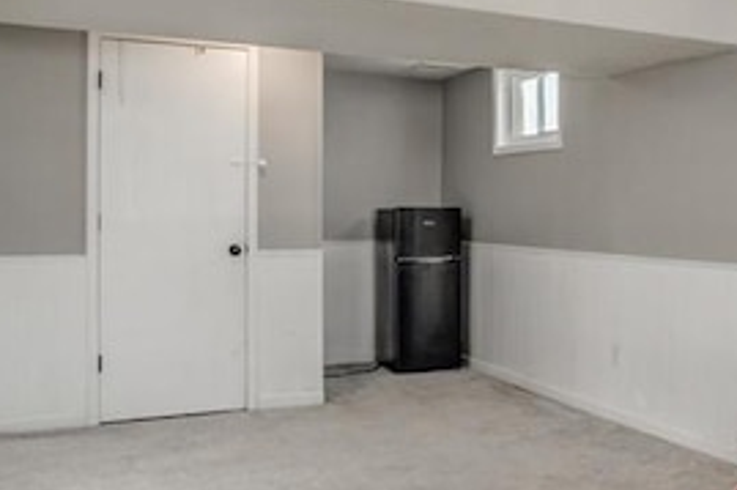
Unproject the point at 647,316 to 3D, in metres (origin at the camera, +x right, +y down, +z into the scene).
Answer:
(1.52, 0.39, 4.52)

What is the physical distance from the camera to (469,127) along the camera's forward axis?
649cm

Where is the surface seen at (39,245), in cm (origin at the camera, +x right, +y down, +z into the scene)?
(-169, -1, 506)

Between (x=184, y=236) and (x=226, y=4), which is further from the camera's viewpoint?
(x=184, y=236)

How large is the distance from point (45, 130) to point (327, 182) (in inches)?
83.7

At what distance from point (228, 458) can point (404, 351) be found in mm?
2125

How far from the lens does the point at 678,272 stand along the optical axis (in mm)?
4271

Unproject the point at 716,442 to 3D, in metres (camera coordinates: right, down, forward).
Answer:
(1.68, 0.96, 4.01)

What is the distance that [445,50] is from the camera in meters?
4.17

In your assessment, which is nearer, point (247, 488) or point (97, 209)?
point (247, 488)

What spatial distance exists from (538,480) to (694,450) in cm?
93

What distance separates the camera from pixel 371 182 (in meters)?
6.77

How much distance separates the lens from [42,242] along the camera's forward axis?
5.06 meters

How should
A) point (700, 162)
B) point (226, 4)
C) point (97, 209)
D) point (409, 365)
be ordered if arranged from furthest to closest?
point (409, 365) → point (97, 209) → point (700, 162) → point (226, 4)

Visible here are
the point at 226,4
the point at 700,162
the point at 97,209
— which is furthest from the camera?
the point at 97,209

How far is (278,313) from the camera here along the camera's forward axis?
5.43 metres

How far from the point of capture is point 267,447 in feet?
14.9

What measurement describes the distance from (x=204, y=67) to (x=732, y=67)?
2.98 m

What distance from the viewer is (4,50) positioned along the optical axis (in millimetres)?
4964

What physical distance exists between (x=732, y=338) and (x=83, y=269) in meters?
3.46

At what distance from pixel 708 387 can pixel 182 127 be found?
324cm

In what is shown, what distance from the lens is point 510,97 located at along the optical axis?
605 cm

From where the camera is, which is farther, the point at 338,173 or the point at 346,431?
the point at 338,173
